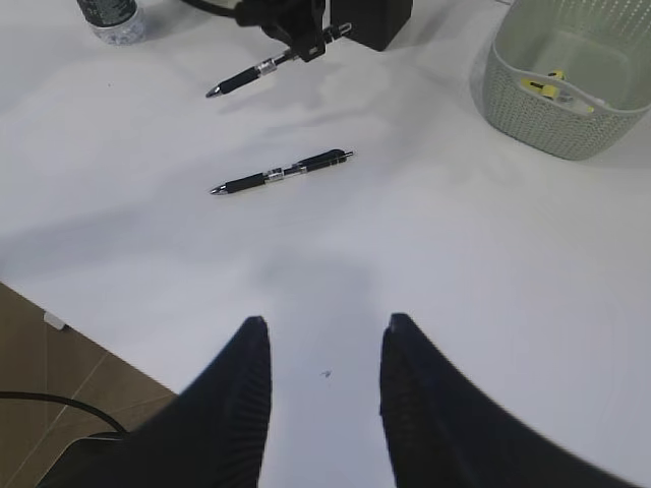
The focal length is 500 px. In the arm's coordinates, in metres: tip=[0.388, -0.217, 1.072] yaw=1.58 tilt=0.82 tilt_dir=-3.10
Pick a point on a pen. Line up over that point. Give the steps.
Pen: pixel (336, 157)
Spot straight below the gripper: (330, 401)
Offset right in the image ≈ 0.010 m
Offset up in the image ≈ 0.233 m
Image right, in the arm's axes = (cos(yaw), sin(yaw)) = (cos(1.58), sin(1.58)) = (-0.009, 1.000)
Image up, in the arm's axes = (-sin(yaw), cos(yaw)) = (-1.000, -0.009)
Move = offset right × image right + offset up × image up = 0.010 × (-0.009, 1.000) + 0.233 × (-1.000, -0.009) = (-0.233, 0.008) m
New position = tip + move = (0.388, -0.217) + (-0.233, 0.008) = (0.155, -0.209) m
Distance to move = √((-0.233)² + 0.008²) = 0.233 m
Lined up already (within 0.02 m)? 0.233 ≥ 0.02, so no
